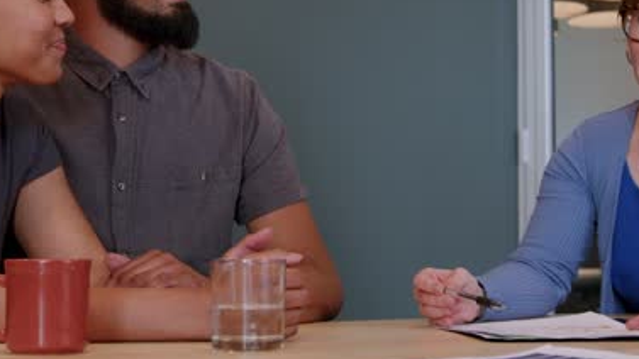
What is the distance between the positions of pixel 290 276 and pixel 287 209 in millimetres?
815

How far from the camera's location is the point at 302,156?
360cm

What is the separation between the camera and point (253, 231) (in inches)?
93.1

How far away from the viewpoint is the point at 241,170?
2342 millimetres

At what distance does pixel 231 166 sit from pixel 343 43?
147cm

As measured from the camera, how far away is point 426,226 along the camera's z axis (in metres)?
3.87

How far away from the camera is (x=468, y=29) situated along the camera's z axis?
3984 millimetres

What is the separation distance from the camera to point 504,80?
405cm

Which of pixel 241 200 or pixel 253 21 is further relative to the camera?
pixel 253 21

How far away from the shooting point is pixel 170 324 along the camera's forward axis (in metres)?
1.38

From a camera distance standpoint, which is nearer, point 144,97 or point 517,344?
point 517,344

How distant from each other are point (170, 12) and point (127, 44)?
105 millimetres

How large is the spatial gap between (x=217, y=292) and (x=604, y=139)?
1042mm

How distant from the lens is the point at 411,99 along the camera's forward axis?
385 centimetres

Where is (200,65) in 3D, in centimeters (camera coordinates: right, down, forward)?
(-24, -23, 239)

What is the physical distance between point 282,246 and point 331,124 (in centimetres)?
144

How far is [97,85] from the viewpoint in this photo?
88.5 inches

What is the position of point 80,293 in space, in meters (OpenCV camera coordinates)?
(-0.25, 0.12, 1.23)

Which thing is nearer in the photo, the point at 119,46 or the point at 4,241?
the point at 4,241

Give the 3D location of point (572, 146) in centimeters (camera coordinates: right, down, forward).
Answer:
(44, -6, 210)

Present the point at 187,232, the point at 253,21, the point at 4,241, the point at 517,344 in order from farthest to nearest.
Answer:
the point at 253,21, the point at 187,232, the point at 4,241, the point at 517,344

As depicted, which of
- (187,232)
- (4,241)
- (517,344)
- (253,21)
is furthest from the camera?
(253,21)

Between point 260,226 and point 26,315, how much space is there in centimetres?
114
